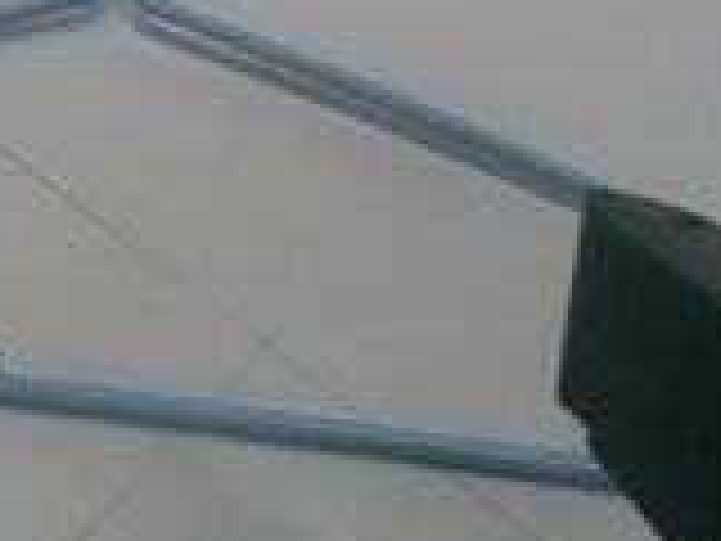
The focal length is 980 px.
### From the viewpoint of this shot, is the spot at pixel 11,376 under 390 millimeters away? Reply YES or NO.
YES

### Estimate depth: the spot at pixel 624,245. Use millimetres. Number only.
98

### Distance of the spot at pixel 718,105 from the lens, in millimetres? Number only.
221

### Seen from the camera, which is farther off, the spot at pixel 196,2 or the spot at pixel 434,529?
spot at pixel 196,2

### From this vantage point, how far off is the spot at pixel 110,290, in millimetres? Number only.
183

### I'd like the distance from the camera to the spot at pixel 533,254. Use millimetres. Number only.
197

